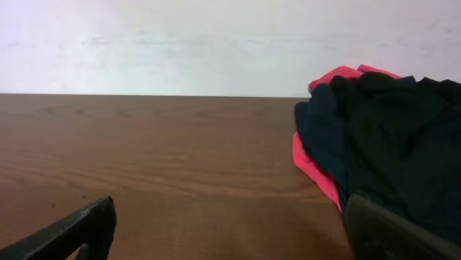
fingertip-to-black shorts near <410, 144> distance: 288 mm
